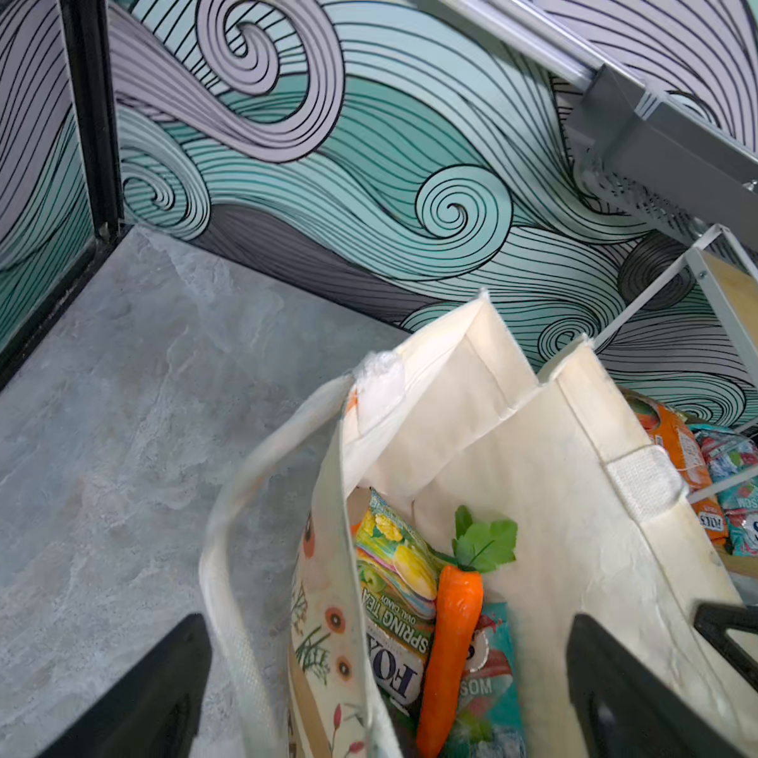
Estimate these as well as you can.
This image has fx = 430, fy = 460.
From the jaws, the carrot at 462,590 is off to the right as seen in the photo.
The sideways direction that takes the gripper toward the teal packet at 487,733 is right.
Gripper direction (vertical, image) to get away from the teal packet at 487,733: up.
